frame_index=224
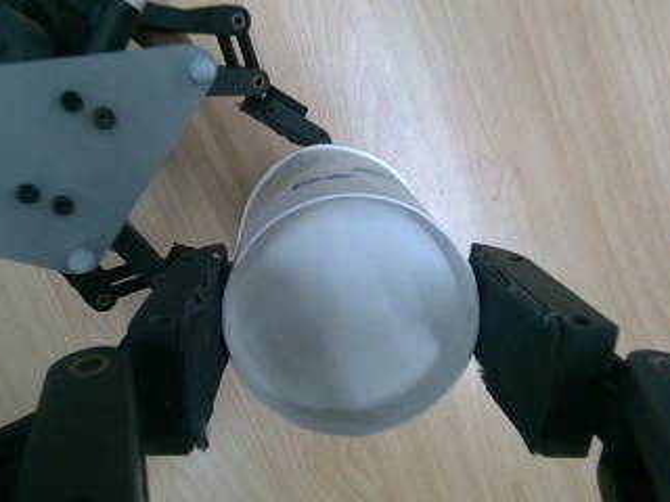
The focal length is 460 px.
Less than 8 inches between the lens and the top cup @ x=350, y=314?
Yes
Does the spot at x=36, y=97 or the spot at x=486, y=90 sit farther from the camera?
spot at x=486, y=90
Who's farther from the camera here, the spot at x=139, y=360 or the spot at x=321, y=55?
spot at x=321, y=55
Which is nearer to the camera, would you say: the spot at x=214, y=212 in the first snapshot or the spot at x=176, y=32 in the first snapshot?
spot at x=176, y=32 in the first snapshot
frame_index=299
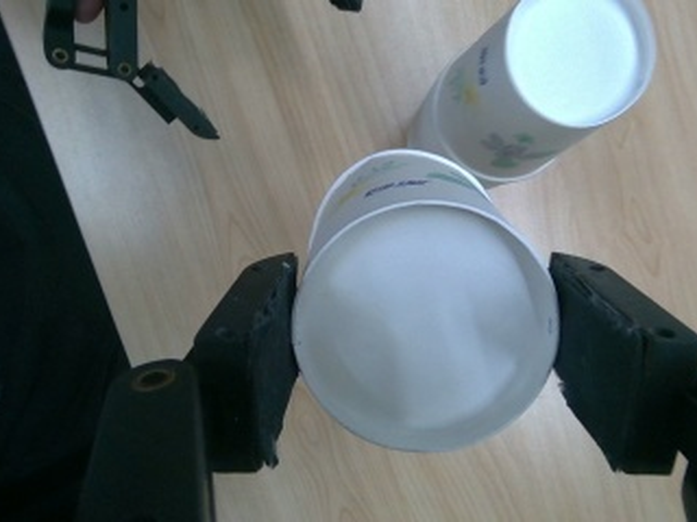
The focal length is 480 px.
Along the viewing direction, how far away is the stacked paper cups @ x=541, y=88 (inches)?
6.2
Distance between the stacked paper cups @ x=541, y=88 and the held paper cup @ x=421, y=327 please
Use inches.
4.4
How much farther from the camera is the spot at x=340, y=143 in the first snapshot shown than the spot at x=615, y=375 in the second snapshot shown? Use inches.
8.5
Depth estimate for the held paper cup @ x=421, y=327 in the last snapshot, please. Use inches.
3.5
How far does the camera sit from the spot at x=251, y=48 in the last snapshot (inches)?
12.9
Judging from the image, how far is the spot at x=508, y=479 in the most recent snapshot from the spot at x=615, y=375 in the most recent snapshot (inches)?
12.7
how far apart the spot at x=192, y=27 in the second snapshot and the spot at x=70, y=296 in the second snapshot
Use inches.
8.8
